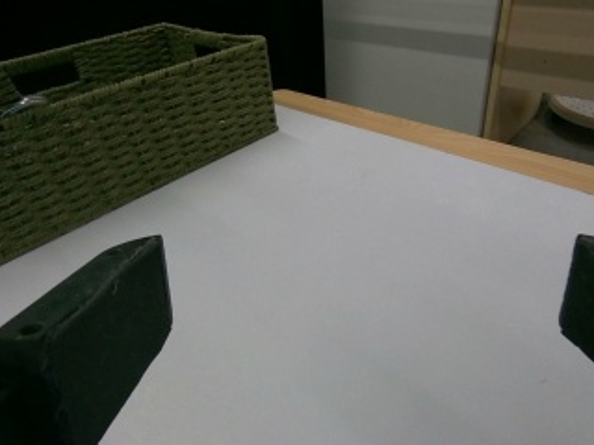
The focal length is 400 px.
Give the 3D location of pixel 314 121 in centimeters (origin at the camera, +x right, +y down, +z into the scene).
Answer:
(2.6, -14.3, 57.1)

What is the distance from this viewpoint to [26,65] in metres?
0.562

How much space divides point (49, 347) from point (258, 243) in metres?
0.306

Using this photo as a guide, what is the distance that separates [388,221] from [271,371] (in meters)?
0.176

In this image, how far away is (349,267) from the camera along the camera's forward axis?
0.326m

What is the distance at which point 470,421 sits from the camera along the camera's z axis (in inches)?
8.48

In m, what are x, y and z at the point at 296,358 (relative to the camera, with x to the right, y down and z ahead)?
(0.000, 0.090, 0.265)

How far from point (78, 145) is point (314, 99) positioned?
1.281 feet

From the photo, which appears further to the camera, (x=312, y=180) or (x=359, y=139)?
(x=359, y=139)

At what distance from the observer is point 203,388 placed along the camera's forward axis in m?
0.258

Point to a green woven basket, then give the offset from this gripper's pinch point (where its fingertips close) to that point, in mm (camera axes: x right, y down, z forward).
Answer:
(93, 121), offset (-213, -106, 292)

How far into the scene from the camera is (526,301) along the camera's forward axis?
27.4cm

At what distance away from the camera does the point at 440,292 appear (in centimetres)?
29.2

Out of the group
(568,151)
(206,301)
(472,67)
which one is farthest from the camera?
(568,151)

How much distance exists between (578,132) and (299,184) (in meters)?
1.694

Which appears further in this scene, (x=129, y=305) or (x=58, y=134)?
(x=58, y=134)

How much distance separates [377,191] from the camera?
1.341 feet

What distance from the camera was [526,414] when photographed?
0.214 meters
